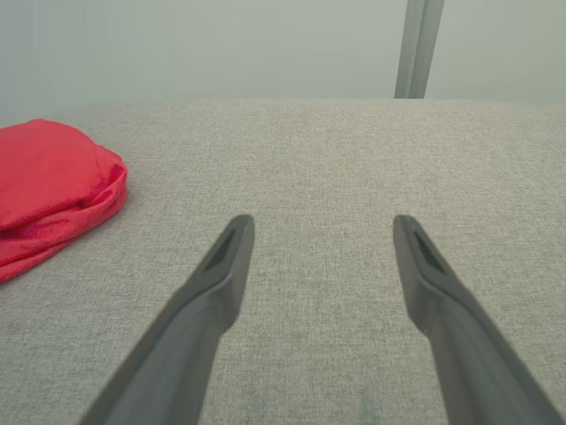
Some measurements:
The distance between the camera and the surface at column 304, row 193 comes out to 26.1 centimeters.
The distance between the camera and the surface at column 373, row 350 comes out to 17.1 centimeters.
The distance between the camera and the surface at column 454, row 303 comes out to 7.1 centimeters.
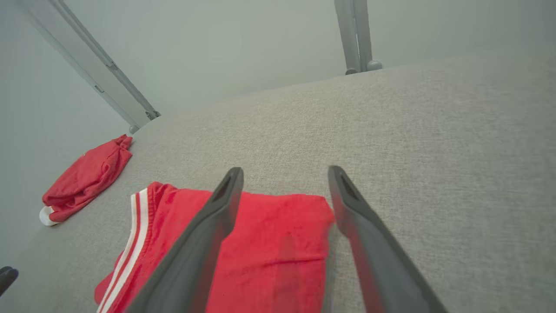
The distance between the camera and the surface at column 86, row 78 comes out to 89.0 centimeters.
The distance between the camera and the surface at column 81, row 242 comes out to 30.1 centimeters.
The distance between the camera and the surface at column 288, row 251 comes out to 13.2 centimeters.
